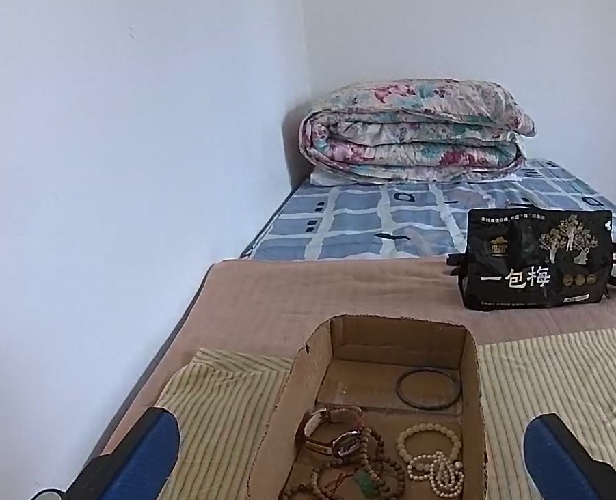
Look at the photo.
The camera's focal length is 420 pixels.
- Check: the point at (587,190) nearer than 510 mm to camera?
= no
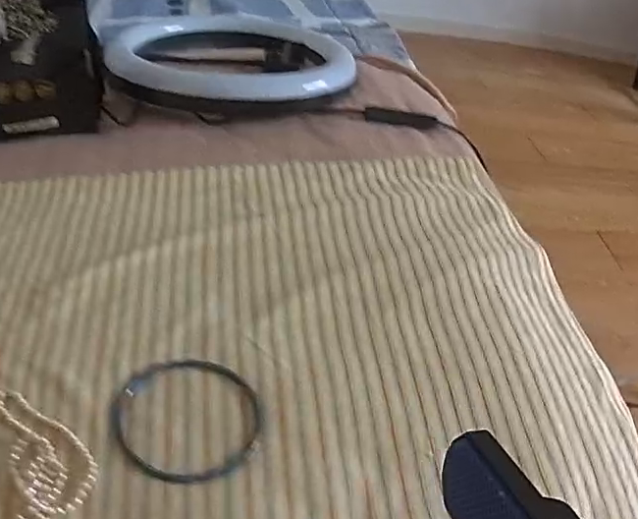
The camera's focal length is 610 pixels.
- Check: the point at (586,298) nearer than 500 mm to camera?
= no
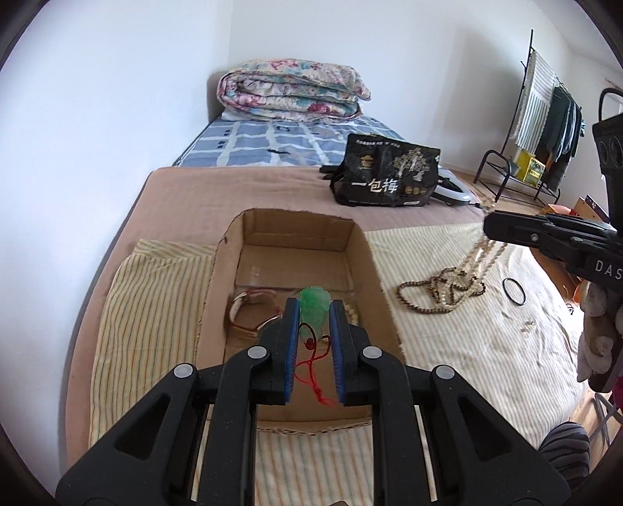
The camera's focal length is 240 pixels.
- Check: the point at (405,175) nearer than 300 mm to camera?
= no
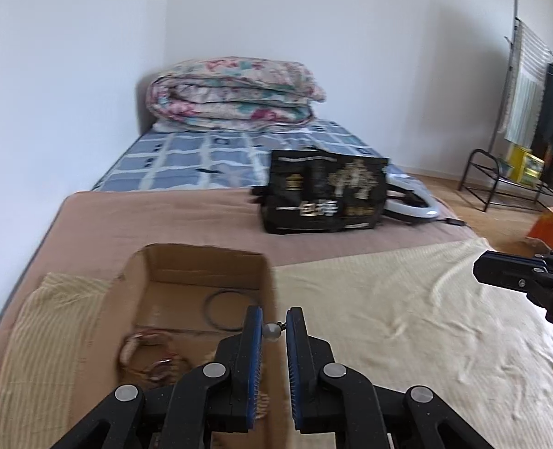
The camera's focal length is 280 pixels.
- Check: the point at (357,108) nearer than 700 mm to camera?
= no
